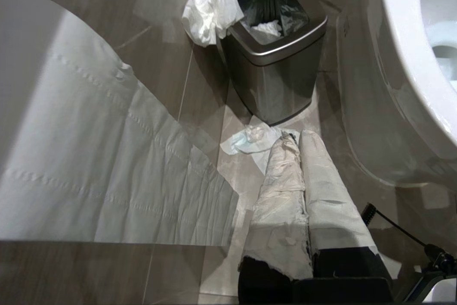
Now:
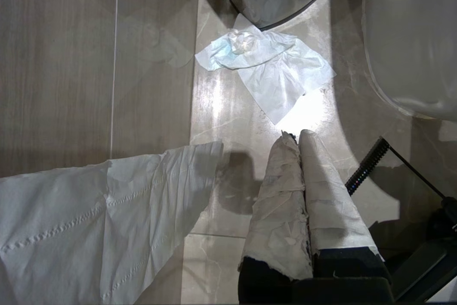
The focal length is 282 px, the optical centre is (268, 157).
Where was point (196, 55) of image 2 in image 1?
[221, 144]
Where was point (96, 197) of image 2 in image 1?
[187, 156]
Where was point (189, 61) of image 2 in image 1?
[215, 148]
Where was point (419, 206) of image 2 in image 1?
[413, 265]
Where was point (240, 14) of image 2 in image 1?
[254, 115]
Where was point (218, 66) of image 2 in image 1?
[237, 151]
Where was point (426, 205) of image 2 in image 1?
[419, 263]
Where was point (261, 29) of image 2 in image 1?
[269, 125]
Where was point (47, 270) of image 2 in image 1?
[171, 170]
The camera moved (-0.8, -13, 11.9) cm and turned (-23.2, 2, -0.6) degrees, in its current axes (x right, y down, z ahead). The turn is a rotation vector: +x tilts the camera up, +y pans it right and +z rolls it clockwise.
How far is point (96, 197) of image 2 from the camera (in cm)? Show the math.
Same point in image 1: (187, 156)
Lens distortion: small
Corrected for the turn = (187, 156) rotated by (23.2, -2, 0.6) degrees = (169, 33)
Parallax in y = 33 - 197 = -164 px
Pixels from centre = 33 - 157 = -124 px
Depth = (focal length * move down - pixels from centre * move ahead) / parallax = (282 * (-13) - (-124) * 11.9) / (-164) = (-3666 - (-1475.6)) / (-164) = -2190.4 / (-164) = 13.4 cm
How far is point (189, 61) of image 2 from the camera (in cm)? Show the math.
Same point in image 1: (215, 148)
Lens distortion: small
Corrected for the turn = (215, 148) rotated by (23.2, -2, 0.6) degrees = (199, 24)
Parallax in y = 24 - 61 = -37 px
Pixels from centre = 24 - 157 = -133 px
Depth = (focal length * move down - pixels from centre * move ahead) / parallax = (282 * (-13) - (-133) * 11.9) / (-37) = (-3666 - (-1582.7)) / (-37) = -2083.3 / (-37) = 56.3 cm
